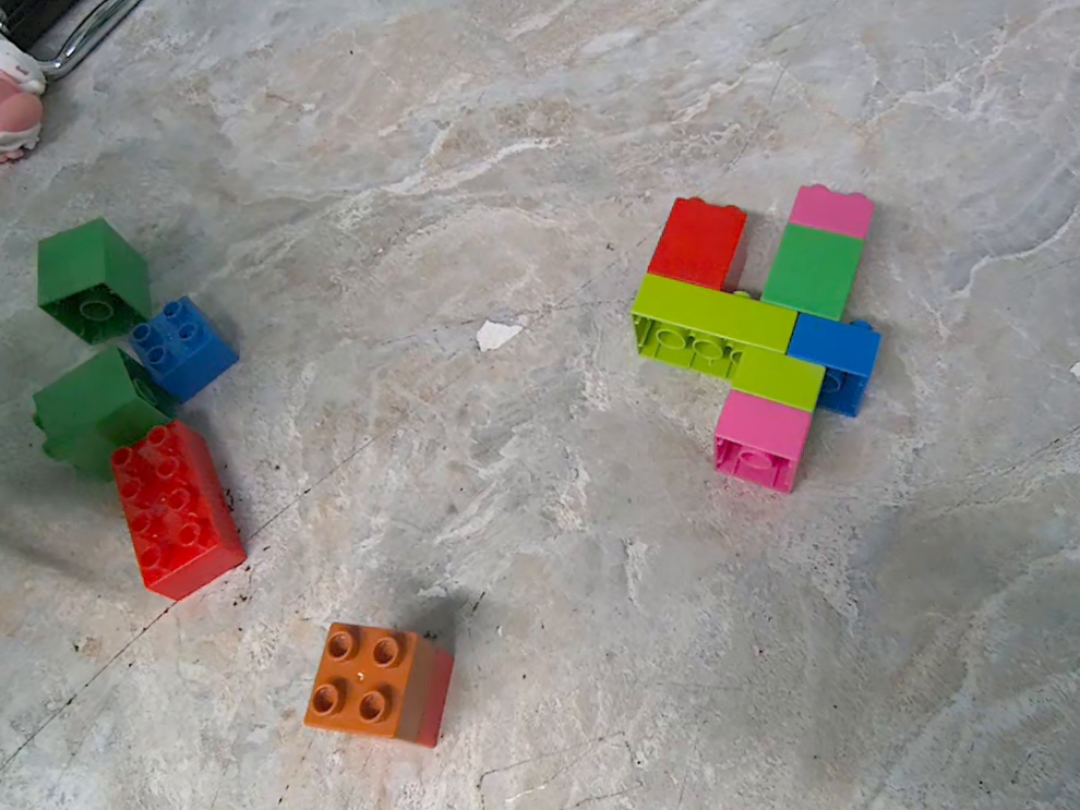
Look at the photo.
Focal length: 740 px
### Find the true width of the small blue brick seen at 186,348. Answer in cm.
3.3 cm

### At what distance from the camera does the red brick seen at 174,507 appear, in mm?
294 mm

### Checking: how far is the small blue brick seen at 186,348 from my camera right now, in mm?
330 mm

